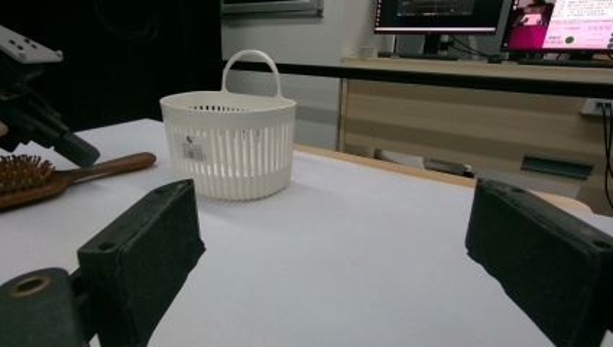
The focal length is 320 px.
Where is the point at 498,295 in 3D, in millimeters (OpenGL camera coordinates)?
(136, -86, -220)

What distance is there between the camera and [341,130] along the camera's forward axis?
158.2cm

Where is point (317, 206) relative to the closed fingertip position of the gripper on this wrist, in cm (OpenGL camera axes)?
(0.4, -2.9, -23.0)

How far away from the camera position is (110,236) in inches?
2.53

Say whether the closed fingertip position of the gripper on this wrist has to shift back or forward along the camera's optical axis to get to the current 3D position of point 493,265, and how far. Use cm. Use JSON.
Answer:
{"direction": "back", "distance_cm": 2.5}

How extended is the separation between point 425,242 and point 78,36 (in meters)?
1.56

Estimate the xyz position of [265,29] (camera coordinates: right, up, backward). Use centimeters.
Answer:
(-20.5, 73.0, -159.1)

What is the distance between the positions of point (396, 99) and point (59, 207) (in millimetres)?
1326

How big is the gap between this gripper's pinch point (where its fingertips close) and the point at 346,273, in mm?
147

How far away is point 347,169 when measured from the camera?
0.45 meters

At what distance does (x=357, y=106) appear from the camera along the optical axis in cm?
151.3

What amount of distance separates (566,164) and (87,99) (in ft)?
6.42

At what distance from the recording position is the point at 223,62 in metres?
1.45

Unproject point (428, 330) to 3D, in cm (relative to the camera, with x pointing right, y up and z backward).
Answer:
(7.6, -9.7, -19.2)

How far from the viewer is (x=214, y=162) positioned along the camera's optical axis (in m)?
0.32

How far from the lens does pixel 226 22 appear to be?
169.7 centimetres

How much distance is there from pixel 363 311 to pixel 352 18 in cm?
152.6

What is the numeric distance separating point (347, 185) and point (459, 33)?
152.1cm

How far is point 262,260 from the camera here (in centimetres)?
25.1

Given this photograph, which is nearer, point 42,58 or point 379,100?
point 42,58

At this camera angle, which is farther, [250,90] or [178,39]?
[250,90]

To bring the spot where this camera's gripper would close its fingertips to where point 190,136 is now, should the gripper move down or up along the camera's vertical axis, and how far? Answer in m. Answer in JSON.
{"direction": "up", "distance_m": 0.044}

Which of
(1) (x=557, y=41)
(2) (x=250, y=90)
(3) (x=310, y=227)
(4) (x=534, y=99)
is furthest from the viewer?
(2) (x=250, y=90)

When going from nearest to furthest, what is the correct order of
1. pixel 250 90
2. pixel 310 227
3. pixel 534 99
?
pixel 310 227
pixel 534 99
pixel 250 90

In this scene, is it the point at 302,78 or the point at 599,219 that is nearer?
the point at 599,219

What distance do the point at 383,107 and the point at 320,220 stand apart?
124.1 centimetres

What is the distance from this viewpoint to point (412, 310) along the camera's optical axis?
0.21 m
